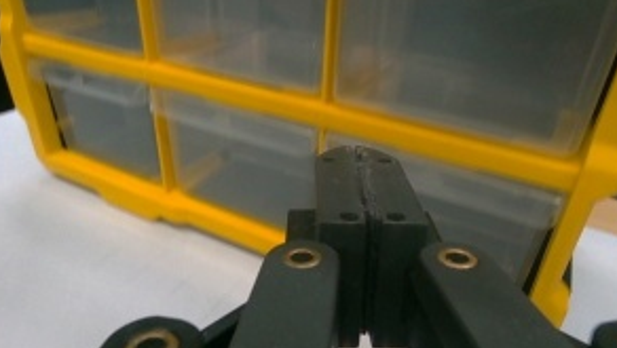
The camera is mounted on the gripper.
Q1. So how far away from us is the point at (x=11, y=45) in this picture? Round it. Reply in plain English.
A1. Along the camera's viewing axis, the point at (x=11, y=45) is 33 cm out.

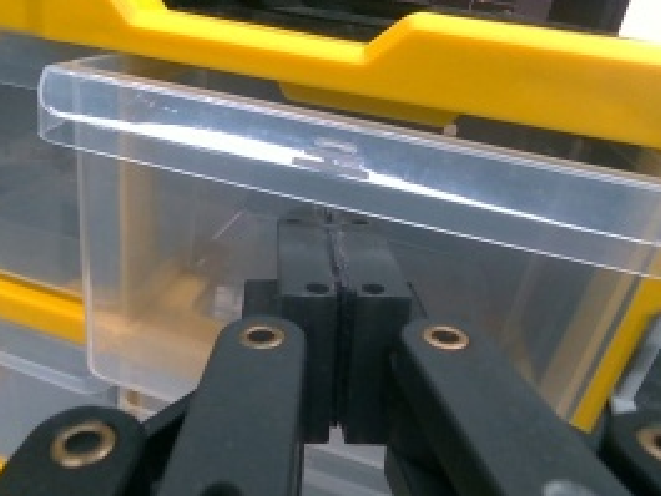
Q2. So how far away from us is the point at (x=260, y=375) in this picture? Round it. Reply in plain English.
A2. Along the camera's viewing axis, the point at (x=260, y=375) is 7 cm out.

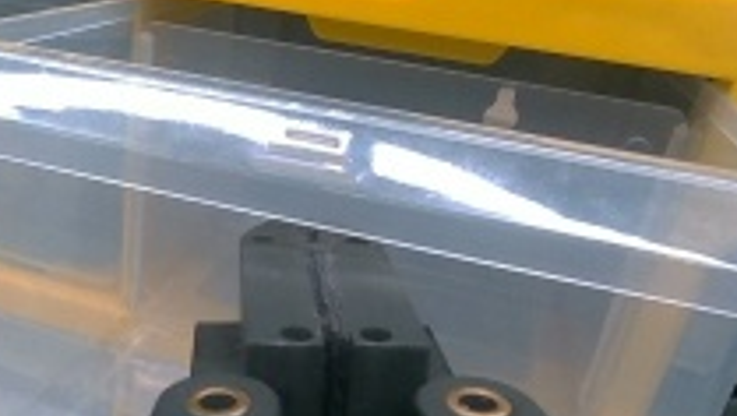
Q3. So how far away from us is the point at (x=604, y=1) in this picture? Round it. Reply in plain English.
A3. Along the camera's viewing axis, the point at (x=604, y=1) is 15 cm out.

